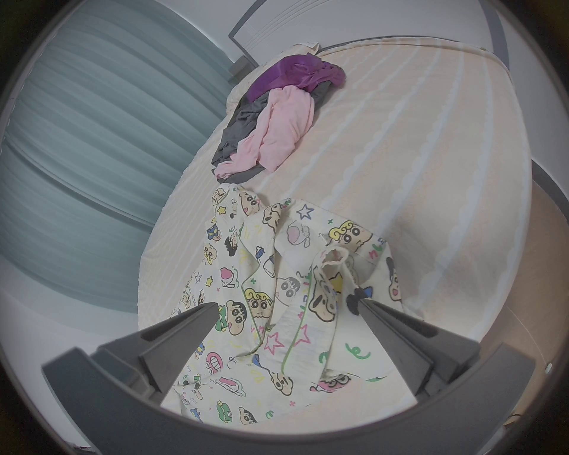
Q: What distance is there between the point at (226, 338) and the point at (233, 180)? Report lengths in inches.
A: About 13.8 inches apart.
Q: Where along the depth axis is the point at (213, 142), counting from the camera? Report lengths in inches.
A: I'd estimate 30.3 inches.
Q: What distance is there between the point at (245, 263) and the point at (396, 141)? Report lengths in inches.
A: 11.7 inches or so.
Q: Say the depth of the point at (224, 344). Report lengths in inches.
A: The point at (224, 344) sits about 8.4 inches away.
Q: Is the point at (396, 141) in front of the point at (226, 338), as seen from the camera? Yes or no?
A: yes
Q: Which is nearer in depth, the point at (233, 180) or the point at (319, 143)?
A: The point at (319, 143) is the nearer one.
